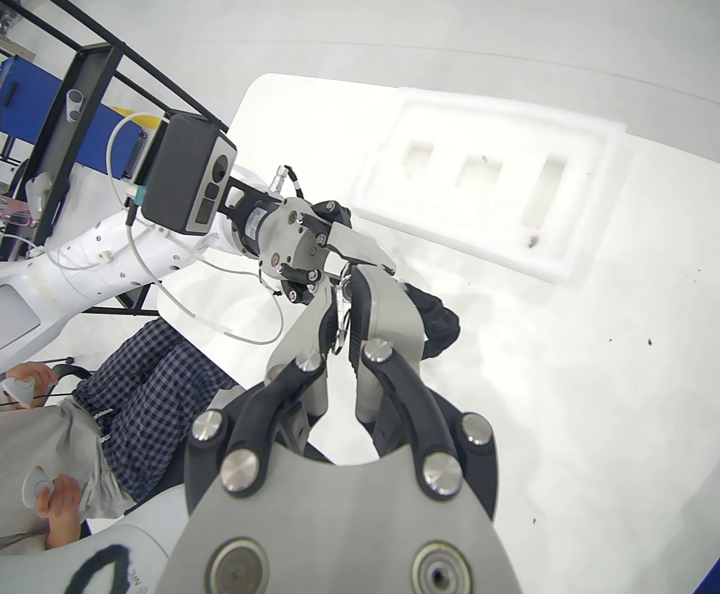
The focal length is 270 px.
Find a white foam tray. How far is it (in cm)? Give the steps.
Pixel: (503, 182)
Edge pixels: (383, 133), (596, 206)
Size in pixels = √((596 - 383)² + (206 - 133)²) = 225 px
True size ≈ 30.4 cm
Depth = focal length · true size / size in pixels = 270 · 30.4 / 225 = 36.5 cm
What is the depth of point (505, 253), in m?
0.329
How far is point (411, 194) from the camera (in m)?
0.388
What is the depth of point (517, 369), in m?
0.339
